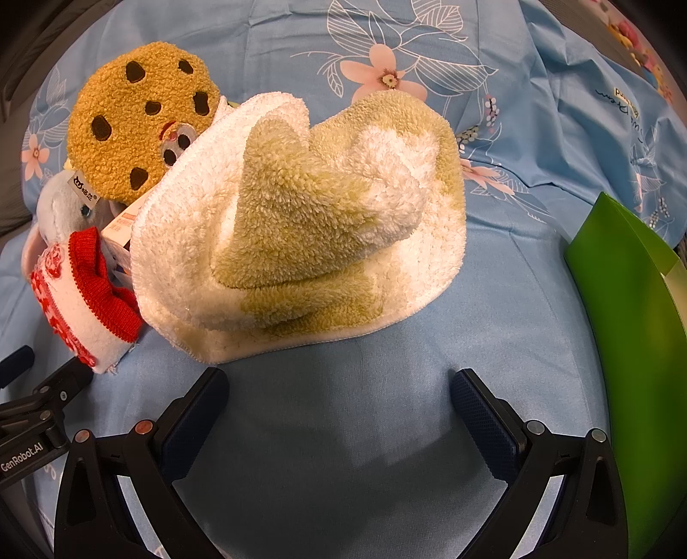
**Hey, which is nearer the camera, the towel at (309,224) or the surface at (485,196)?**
Should be the towel at (309,224).

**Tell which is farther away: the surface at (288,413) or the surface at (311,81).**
The surface at (311,81) is deeper.

